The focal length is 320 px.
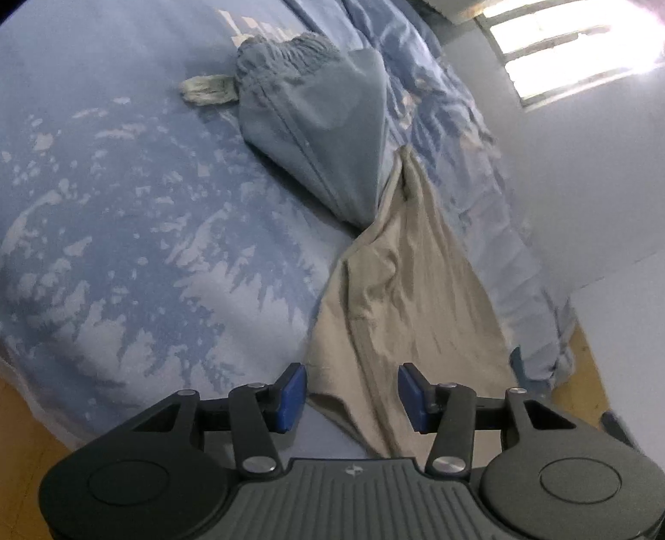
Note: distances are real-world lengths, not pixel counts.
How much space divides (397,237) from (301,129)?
5.04 inches

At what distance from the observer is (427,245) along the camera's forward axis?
0.347 metres

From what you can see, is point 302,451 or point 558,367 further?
point 558,367

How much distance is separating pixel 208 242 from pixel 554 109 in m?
1.601

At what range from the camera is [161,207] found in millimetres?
128

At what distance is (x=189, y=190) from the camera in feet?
0.479

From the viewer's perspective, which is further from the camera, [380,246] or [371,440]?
[380,246]

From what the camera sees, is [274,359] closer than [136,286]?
No

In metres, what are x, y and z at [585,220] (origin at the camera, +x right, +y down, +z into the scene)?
(1.353, -0.296, 1.319)

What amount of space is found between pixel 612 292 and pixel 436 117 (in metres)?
1.542

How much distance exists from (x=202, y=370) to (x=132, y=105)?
13.6 centimetres

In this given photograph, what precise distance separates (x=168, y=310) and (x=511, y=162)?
1.568 meters

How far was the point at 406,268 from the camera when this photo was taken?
0.288 metres

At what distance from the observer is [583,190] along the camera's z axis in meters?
1.240

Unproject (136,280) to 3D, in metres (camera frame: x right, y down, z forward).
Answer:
(-0.077, 0.003, 0.108)

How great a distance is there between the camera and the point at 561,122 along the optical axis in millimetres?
1101

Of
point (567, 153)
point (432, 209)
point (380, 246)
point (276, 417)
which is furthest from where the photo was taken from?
point (567, 153)

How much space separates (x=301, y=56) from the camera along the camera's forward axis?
0.717 feet

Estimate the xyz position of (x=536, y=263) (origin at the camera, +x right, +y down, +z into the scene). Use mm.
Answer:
(880, -42, 1188)

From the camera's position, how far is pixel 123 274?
0.104m

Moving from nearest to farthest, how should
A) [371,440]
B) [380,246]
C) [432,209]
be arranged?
[371,440] → [380,246] → [432,209]

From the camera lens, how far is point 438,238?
385 millimetres

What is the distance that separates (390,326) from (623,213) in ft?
6.186
